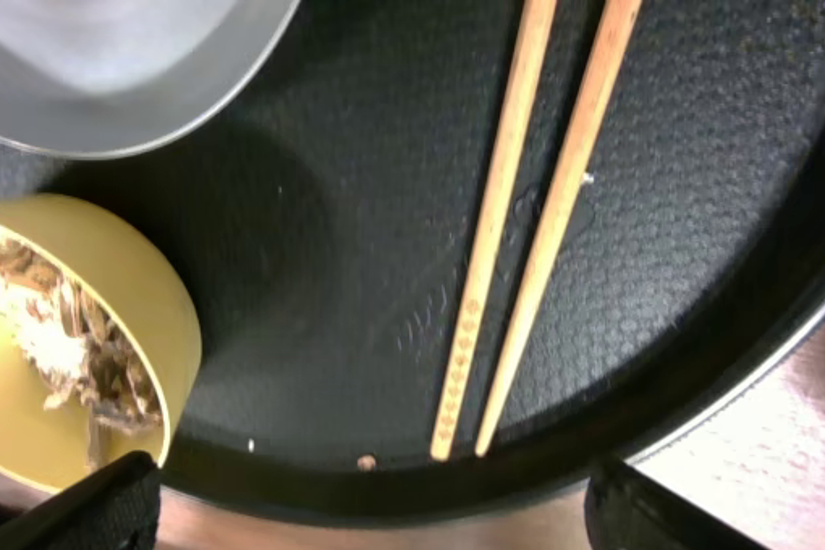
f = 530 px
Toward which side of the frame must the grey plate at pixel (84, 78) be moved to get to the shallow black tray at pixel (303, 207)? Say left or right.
Right
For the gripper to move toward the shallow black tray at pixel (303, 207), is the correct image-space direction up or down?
Up
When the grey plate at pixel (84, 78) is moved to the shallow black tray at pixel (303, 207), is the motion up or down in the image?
Down
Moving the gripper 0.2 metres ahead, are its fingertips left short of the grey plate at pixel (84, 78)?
No
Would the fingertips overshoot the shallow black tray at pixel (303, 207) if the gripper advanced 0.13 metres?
Yes
